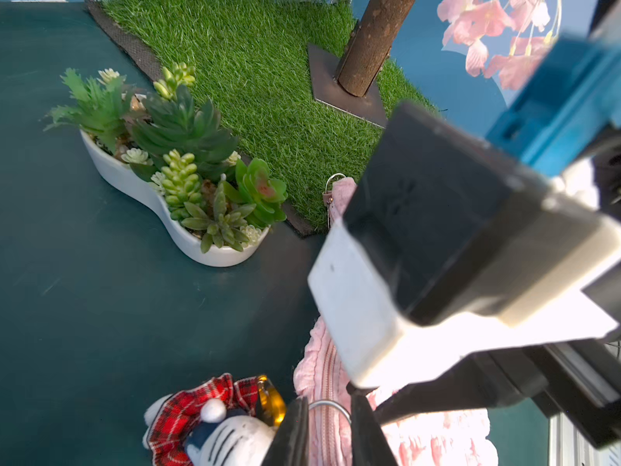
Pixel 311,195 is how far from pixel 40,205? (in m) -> 0.212
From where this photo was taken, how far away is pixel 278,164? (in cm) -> 29.3
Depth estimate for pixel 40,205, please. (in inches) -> 7.8
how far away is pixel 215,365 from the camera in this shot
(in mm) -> 189
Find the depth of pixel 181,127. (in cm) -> 17.7
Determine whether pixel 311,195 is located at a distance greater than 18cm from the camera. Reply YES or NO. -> YES
